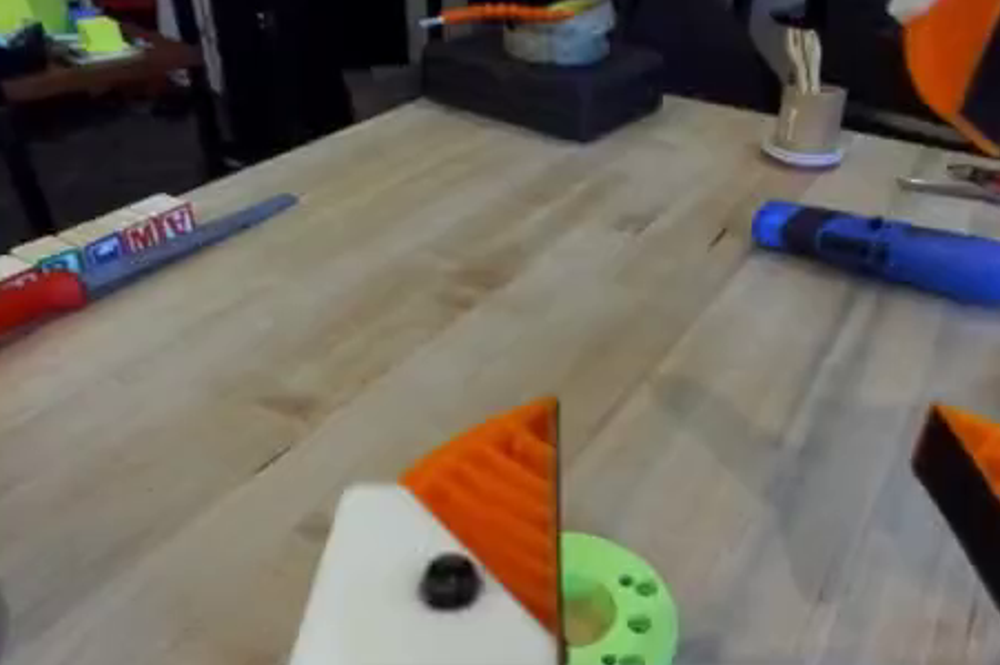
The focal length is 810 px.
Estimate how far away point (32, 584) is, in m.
0.356
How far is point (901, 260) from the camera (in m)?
0.590
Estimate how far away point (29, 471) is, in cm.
41.5
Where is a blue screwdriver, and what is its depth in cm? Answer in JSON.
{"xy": [972, 269], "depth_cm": 57.0}
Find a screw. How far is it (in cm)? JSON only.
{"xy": [451, 586], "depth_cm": 10.9}
